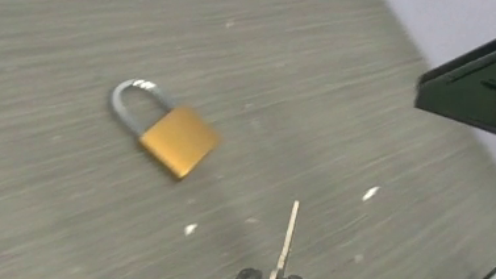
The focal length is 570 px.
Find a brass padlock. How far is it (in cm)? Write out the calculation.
Pixel: (180, 140)
Edges: (122, 81), (200, 159)
Size in the image = sqrt((200 - 122)**2 + (159 - 81)**2) = 110 px
Actual size ~ 10.4 cm
Distance from the camera = focal length * actual size / size in the image = 570 * 10.4 / 110 = 53.9 cm
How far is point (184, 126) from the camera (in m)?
0.510
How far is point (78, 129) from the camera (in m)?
0.470
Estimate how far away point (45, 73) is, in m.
0.476
